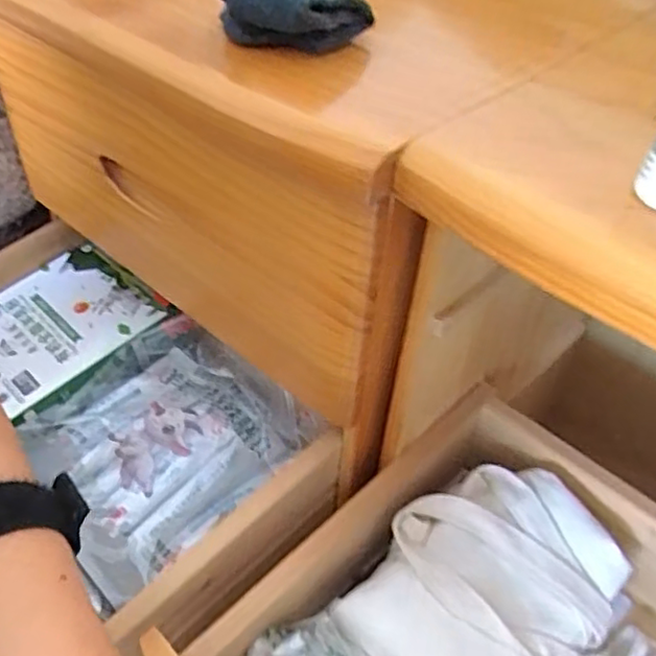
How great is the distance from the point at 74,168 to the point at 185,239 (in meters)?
0.133

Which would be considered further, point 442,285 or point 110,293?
point 110,293

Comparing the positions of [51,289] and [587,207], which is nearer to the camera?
[587,207]

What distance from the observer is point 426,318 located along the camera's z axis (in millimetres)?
390

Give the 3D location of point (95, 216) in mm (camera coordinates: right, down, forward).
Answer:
(-192, -91, 548)

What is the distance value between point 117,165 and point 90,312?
0.180 m

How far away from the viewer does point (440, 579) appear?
43.0 cm

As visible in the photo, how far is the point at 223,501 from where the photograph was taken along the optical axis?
513 millimetres

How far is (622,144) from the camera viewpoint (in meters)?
0.312

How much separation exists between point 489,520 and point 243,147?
0.288 m

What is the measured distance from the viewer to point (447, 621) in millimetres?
419

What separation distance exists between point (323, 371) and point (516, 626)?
0.661 feet

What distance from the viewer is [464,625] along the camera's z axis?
16.43 inches

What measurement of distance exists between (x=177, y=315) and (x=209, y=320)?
0.385ft

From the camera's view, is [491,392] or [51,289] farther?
[51,289]

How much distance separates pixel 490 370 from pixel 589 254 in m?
0.288

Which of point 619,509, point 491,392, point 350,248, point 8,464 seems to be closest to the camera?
point 8,464

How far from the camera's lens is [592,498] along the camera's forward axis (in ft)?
1.590

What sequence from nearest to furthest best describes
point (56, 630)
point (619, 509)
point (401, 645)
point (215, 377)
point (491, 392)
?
point (56, 630) < point (401, 645) < point (619, 509) < point (491, 392) < point (215, 377)

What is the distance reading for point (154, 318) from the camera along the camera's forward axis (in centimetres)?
61.1

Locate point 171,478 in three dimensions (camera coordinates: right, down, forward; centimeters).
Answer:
(-12.4, 12.0, 52.2)

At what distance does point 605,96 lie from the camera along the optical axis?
34.8 centimetres

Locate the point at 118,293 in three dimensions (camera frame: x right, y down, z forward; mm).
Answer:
(-202, -33, 636)
